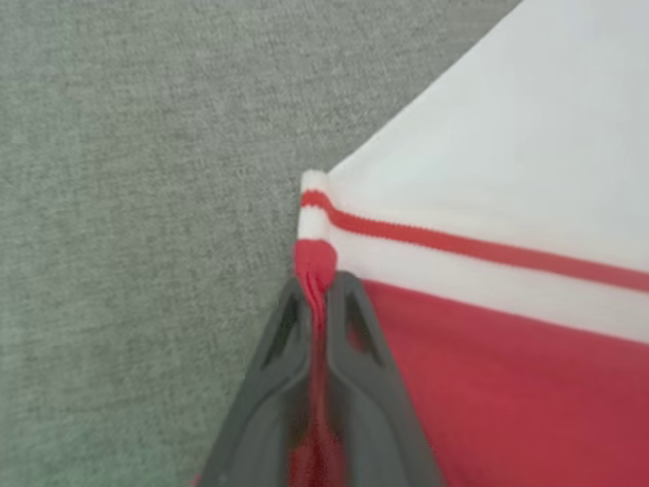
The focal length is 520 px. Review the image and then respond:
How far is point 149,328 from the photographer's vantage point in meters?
0.086

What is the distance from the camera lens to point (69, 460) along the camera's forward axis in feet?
0.253

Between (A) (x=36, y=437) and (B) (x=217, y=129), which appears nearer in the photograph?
(A) (x=36, y=437)

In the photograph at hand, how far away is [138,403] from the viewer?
81 millimetres

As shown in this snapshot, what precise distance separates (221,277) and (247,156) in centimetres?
2.6

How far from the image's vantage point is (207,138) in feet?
0.337

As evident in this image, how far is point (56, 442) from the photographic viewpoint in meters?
0.078

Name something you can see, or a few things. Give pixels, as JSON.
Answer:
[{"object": "garment", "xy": [639, 442]}]

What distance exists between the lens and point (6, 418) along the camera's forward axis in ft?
0.257

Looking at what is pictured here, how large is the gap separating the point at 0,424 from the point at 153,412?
24mm

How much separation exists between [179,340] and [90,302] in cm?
1.7

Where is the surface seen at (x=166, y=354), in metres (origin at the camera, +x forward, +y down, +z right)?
(0.085, 0.019, -0.027)

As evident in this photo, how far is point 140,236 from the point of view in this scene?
3.64 inches

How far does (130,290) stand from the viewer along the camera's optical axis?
88mm

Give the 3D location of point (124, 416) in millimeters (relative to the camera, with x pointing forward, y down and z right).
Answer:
(80, 28, -32)
